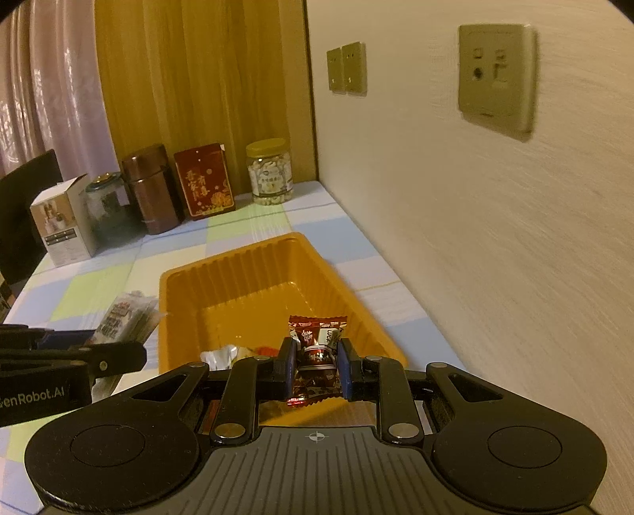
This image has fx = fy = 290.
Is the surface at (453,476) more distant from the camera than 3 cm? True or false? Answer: True.
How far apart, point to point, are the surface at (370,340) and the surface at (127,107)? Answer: 71.8 cm.
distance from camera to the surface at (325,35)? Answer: 45.4 cm.
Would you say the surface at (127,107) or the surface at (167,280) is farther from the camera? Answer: The surface at (127,107).
